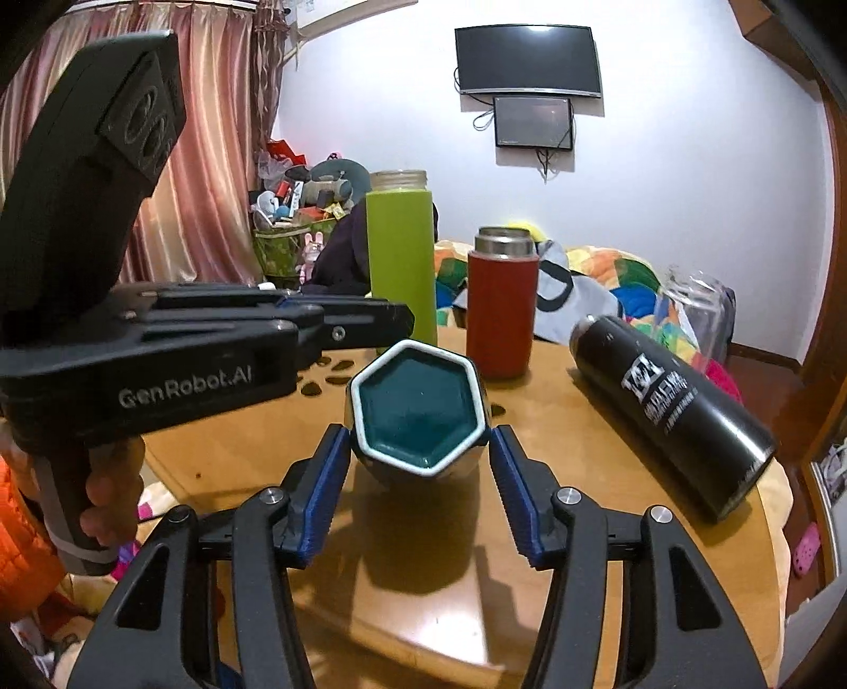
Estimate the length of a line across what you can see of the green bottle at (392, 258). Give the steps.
Physical span: about 6.0 cm
Edges: (368, 259), (434, 257)
Apparent span = sqrt((434 - 368)^2 + (259 - 257)^2) = 66 px
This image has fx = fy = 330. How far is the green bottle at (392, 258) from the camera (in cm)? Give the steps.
Depth = focal length * physical span / apparent span = 330 * 6.0 / 66 = 30.0 cm
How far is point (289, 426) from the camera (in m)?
0.23
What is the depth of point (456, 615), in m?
0.11
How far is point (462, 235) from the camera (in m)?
1.79
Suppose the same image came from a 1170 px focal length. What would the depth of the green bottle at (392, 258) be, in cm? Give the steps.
Depth = focal length * physical span / apparent span = 1170 * 6.0 / 66 = 106.4 cm
